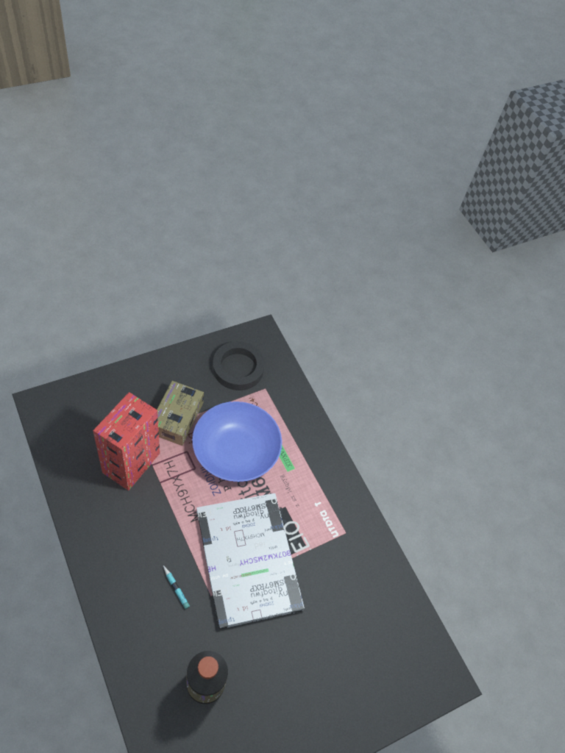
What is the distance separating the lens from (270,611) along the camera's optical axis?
1278 mm

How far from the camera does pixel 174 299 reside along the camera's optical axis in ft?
7.984

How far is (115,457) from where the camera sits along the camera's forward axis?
4.223ft

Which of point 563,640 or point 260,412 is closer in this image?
point 260,412

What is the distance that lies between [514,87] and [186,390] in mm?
2588

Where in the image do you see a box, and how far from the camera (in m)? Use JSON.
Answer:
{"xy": [128, 440], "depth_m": 1.249}

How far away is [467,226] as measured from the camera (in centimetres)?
278.2

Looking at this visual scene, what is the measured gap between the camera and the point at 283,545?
1345 mm

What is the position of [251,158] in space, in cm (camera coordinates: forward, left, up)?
(284.5, 12.3, 85.5)

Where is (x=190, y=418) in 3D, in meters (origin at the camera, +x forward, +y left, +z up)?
(1.434, 0.181, -0.084)

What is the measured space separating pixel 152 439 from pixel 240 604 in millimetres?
339

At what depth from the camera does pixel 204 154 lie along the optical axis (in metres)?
2.826

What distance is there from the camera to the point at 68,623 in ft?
6.058

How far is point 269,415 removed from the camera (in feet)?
4.788

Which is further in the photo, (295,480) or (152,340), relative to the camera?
(152,340)

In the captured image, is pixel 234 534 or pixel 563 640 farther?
pixel 563 640

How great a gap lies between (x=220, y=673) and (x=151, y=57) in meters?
2.739

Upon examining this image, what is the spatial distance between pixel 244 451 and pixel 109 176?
1642 millimetres
